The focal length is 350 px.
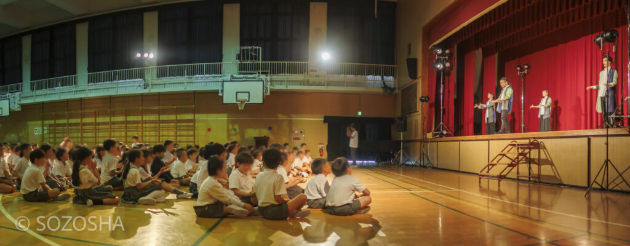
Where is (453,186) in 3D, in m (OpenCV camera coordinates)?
(2.67, 1.23, 6.77)

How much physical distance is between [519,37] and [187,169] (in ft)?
30.3

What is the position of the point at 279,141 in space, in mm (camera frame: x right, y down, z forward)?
(-1595, 804, 15602)

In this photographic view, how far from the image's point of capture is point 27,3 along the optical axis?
55.6 ft

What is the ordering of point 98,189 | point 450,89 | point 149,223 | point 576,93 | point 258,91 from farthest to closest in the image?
1. point 258,91
2. point 450,89
3. point 576,93
4. point 98,189
5. point 149,223

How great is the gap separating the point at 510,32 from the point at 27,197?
10706 millimetres

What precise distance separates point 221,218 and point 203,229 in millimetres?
501

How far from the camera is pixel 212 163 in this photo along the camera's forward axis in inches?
152

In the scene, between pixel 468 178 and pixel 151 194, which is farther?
pixel 468 178

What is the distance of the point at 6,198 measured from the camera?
5.38 m

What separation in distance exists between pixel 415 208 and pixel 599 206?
7.56 ft

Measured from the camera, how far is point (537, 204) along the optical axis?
4727 millimetres

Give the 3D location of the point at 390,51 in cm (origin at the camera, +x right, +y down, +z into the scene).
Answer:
(344, -327, 1605)

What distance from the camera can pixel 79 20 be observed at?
59.9ft

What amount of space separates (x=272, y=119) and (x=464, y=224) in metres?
12.6

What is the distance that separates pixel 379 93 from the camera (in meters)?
15.6

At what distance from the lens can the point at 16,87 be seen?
1998 centimetres

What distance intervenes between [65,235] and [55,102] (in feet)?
62.7

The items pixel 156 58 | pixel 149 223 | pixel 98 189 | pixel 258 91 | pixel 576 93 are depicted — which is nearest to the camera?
pixel 149 223

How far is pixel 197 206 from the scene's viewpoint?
13.1 ft

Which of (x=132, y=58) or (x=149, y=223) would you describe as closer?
(x=149, y=223)

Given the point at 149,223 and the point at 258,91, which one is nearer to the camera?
the point at 149,223

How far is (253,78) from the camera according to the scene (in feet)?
47.8
